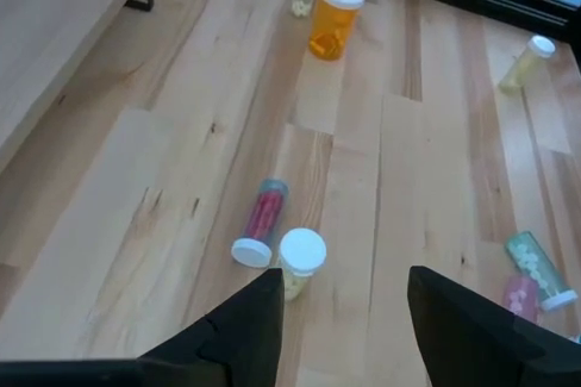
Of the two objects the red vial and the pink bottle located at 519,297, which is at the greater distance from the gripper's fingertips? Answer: pink bottle
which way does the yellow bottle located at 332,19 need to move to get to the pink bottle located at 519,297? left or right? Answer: right
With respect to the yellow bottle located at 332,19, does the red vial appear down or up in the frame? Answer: down
